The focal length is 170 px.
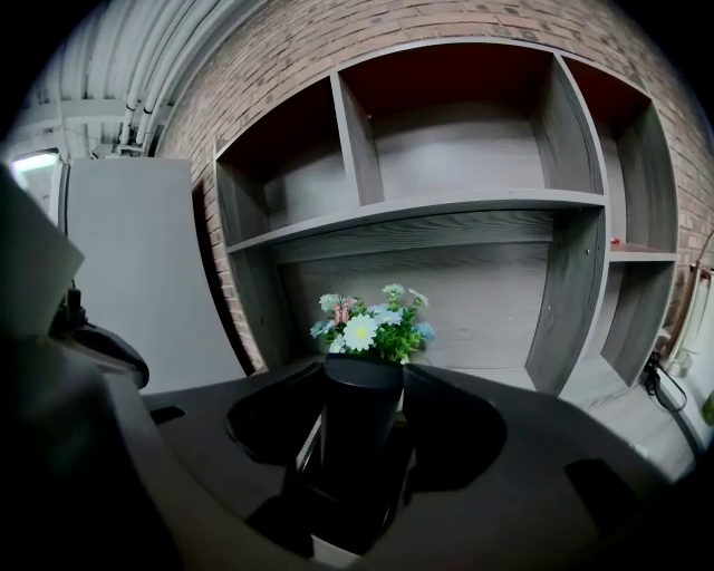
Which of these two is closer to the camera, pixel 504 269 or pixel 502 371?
pixel 504 269

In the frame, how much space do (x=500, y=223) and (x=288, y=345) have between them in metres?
0.57

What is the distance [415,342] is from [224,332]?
795 millimetres

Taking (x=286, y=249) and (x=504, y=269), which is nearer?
(x=504, y=269)

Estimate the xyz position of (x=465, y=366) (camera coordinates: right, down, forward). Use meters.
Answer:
(0.243, 0.190, 0.331)

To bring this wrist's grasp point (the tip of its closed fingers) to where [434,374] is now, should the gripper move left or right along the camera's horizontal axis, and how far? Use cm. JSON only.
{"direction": "right", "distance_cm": 4.4}

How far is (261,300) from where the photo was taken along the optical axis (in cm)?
38.4

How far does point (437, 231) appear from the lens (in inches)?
10.28

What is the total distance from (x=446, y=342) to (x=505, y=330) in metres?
0.13

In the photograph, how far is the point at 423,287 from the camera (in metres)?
0.32

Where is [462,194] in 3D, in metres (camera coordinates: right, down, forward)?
(0.100, -0.089, 0.140)

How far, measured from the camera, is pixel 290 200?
36.8 cm

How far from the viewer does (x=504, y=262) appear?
9.71 inches

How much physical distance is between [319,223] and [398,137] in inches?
9.14

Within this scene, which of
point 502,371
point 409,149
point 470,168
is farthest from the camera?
point 502,371

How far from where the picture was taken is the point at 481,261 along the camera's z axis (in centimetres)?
26.4

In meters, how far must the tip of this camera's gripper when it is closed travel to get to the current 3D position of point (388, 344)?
0.12

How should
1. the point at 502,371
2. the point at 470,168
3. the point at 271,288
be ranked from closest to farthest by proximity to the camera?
the point at 470,168
the point at 502,371
the point at 271,288

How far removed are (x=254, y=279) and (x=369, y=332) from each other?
34.2 centimetres

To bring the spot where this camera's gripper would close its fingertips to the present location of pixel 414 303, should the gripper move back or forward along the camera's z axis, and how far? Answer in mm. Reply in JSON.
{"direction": "forward", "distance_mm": 133}

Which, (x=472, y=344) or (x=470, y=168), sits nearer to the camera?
(x=470, y=168)

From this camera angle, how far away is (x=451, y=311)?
312 mm

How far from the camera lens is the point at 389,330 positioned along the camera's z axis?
0.22 meters

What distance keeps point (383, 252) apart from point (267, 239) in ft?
0.69

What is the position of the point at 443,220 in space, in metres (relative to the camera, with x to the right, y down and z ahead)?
(0.136, -0.105, 0.251)

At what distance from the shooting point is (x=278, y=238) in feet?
0.84

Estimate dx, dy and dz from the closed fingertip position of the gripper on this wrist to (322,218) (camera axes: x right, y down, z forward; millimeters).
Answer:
(-41, -137, 95)
